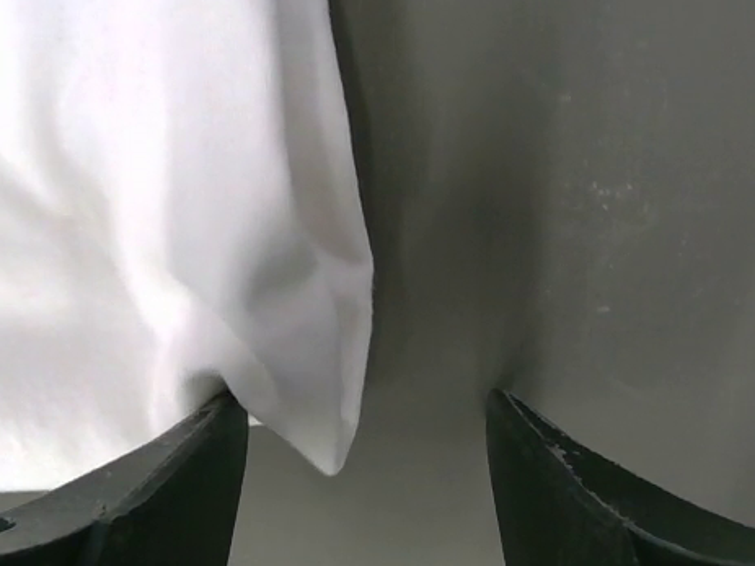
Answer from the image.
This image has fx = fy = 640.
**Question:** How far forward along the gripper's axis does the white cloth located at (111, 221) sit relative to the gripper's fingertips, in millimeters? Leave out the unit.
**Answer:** 23

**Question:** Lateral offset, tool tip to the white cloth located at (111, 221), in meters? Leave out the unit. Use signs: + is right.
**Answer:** -0.054

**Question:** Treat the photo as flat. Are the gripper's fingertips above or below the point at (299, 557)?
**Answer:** above

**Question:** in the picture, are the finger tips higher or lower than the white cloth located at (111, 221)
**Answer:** lower

